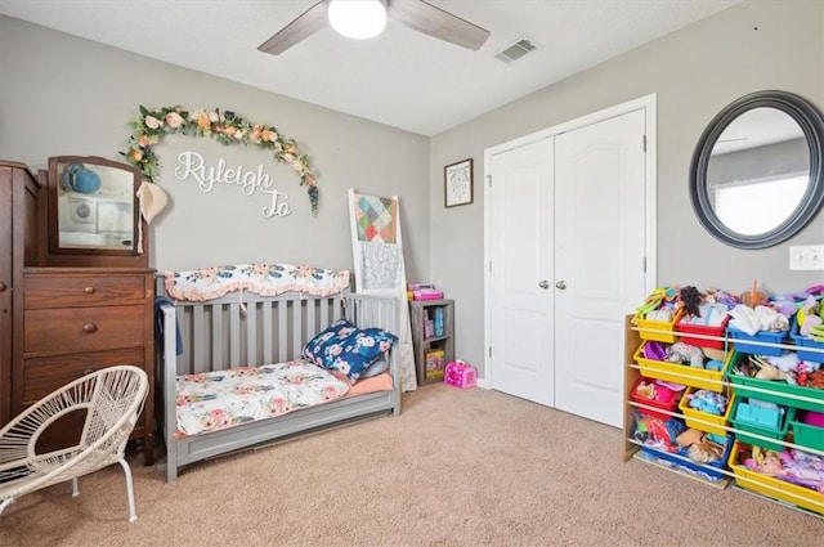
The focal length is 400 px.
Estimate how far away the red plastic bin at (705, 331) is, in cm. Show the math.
Opposite edges: (675, 328), (726, 328)
True span ≈ 24.8 cm
Span in the image = 726 − 675 = 51 px
Depth = focal length × true span ÷ span in the image = 400 × 24.8 ÷ 51 = 194.5 cm
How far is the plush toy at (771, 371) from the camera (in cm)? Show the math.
Opposite edges: (757, 371), (786, 375)
True span ≈ 12.8 cm
Span in the image = √((786 − 757)² + (375 − 371)²) = 29 px
Depth = focal length × true span ÷ span in the image = 400 × 12.8 ÷ 29 = 176.6 cm
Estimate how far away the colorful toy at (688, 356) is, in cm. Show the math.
Opposite edges: (667, 351), (704, 359)
True span ≈ 19.3 cm
Span in the image = √((704 − 667)² + (359 − 351)²) = 38 px
Depth = focal length × true span ÷ span in the image = 400 × 19.3 ÷ 38 = 203.2 cm
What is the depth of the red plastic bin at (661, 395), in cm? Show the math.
Opposite edges: (631, 392), (679, 403)
True span ≈ 25.7 cm
Span in the image = √((679 − 631)² + (403 − 392)²) = 49 px
Depth = focal length × true span ÷ span in the image = 400 × 25.7 ÷ 49 = 209.8 cm
